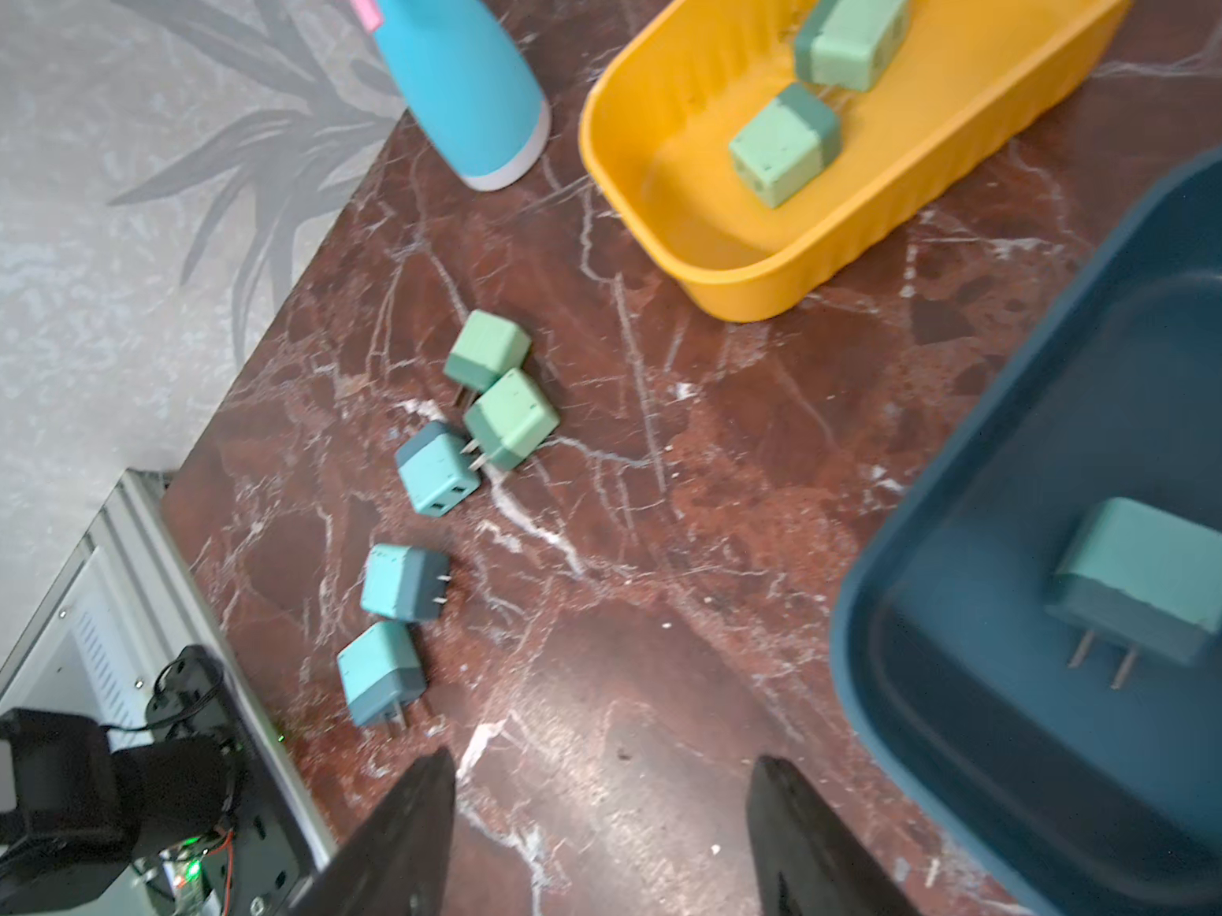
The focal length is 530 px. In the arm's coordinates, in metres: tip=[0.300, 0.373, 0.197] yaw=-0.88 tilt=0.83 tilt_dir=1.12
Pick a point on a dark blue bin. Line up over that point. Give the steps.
Dark blue bin: at (1004, 458)
Going straight down, the gripper lands at: (758, 689)
Offset right in the picture ≈ 0.113 m
Offset up in the picture ≈ 0.095 m
Picture right, in the arm's axes = (cos(yaw), sin(yaw)) = (cos(-0.88), sin(-0.88)) = (0.637, -0.771)
Picture up, in the arm's axes = (-sin(yaw), cos(yaw)) = (0.771, 0.637)
Move = offset right * picture right + offset up * picture up = 0.113 * (0.637, -0.771) + 0.095 * (0.771, 0.637) = (0.145, -0.027) m
Target = tip + move = (0.300, 0.373) + (0.145, -0.027) = (0.445, 0.346) m
Distance to move = sqrt(0.145^2 + (-0.027)^2) = 0.147 m
Already lined up (within 0.02 m)? 0.147 >= 0.02, so no
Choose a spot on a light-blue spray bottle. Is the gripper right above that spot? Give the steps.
Light-blue spray bottle: at (463, 82)
Going straight down, the gripper lands at: (758, 689)
Offset right in the picture ≈ -0.143 m
Offset up in the picture ≈ 0.335 m
Picture right, in the arm's axes = (cos(yaw), sin(yaw)) = (cos(-0.88), sin(-0.88)) = (0.637, -0.771)
Picture up, in the arm's axes = (-sin(yaw), cos(yaw)) = (0.771, 0.637)
Move = offset right * picture right + offset up * picture up = -0.143 * (0.637, -0.771) + 0.335 * (0.771, 0.637) = (0.167, 0.324) m
Target = tip + move = (0.300, 0.373) + (0.167, 0.324) = (0.467, 0.697) m
Distance to move = sqrt(0.167^2 + 0.324^2) = 0.365 m
Lined up (within 0.02 m)? 0.365 >= 0.02, so no
